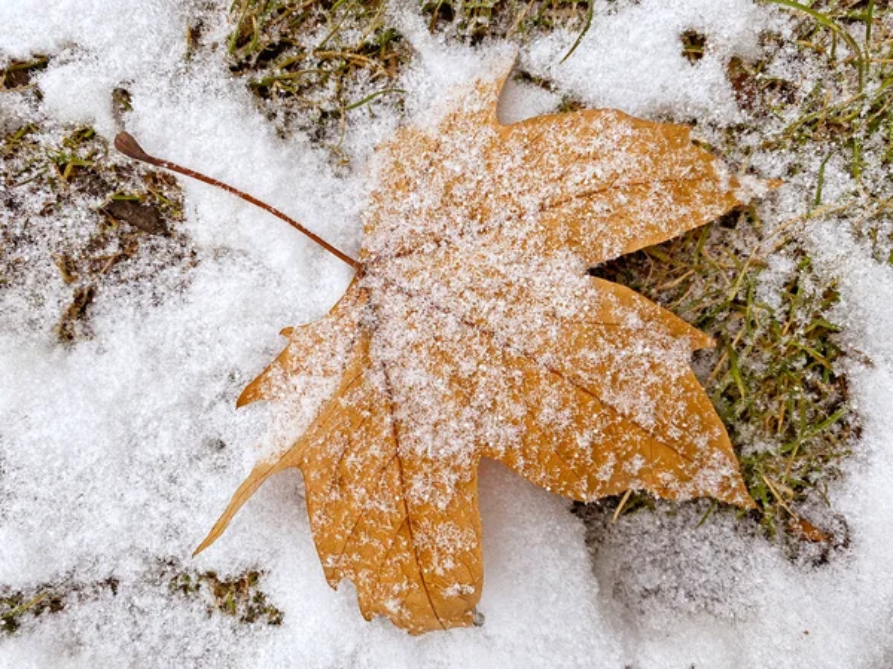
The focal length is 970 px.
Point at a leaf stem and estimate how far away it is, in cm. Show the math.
Position in the image: (139, 153)
Endpoints: (115, 139), (359, 263)
Span in pixels = √((359 - 115)² + (263 - 139)²) = 274 px
Real span ≈ 7.3 cm
Distance = focal length × real span / span in pixels = 970 × 7.3 / 274 = 25.8 cm
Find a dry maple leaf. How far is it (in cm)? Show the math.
Position in the image: (497, 350)
Endpoints: (337, 582), (645, 122)
Span in pixels = √((645 - 337)² + (582 - 122)²) = 554 px
Real span ≈ 14.9 cm
Distance = focal length × real span / span in pixels = 970 × 14.9 / 554 = 26.1 cm
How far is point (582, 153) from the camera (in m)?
0.259
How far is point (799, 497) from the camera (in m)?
0.284
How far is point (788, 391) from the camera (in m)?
0.282
